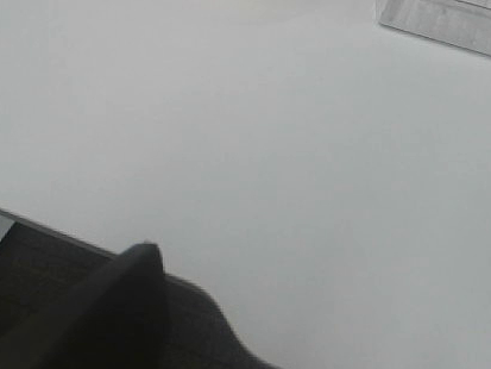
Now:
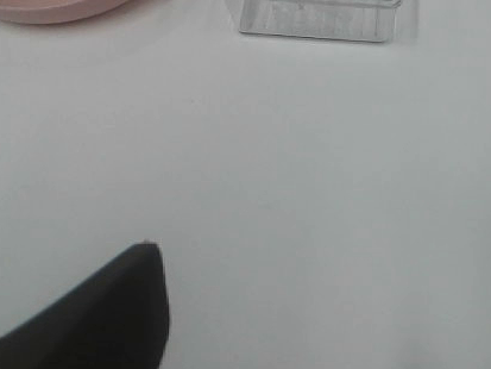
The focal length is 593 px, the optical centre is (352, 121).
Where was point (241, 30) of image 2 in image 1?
[381, 22]
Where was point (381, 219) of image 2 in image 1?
[480, 238]
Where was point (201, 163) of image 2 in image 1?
[318, 139]
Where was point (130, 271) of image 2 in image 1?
on the gripper
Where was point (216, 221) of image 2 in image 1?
[321, 198]
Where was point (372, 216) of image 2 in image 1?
[472, 232]
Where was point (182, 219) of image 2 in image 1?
[290, 187]
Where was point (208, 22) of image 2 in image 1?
[352, 7]
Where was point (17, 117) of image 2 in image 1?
[165, 58]
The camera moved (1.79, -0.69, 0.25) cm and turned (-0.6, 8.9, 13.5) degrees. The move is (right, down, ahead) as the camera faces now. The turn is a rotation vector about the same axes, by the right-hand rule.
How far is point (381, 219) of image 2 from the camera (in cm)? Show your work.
Match in image 1: (480, 238)
Lens distortion: small
Corrected for the turn = (480, 238) rotated by (0.6, -8.9, -13.5) degrees = (409, 207)
Parallax in x = 409 − 381 = 28 px
Pixels from centre = 409 − 352 = 57 px
Depth = (focal length × move right − pixels from centre × move ahead) / parallax = (593 × 1.79 − 57 × 0.25) / 28 = (1061.47 − 14.25) / 28 = 1047.22 / 28 = 37.4 cm
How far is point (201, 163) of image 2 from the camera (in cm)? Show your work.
Match in image 1: (318, 139)
Lens distortion: small
Corrected for the turn = (318, 139) rotated by (0.6, -8.9, -13.5) degrees = (229, 152)
Parallax in x = 229 − 201 = 28 px
Pixels from centre = 229 − 352 = -123 px
Depth = (focal length × move right − pixels from centre × move ahead) / parallax = (593 × 1.79 − (-123) × 0.25) / 28 = (1061.47 − (-30.75)) / 28 = 1092.22 / 28 = 39.0 cm
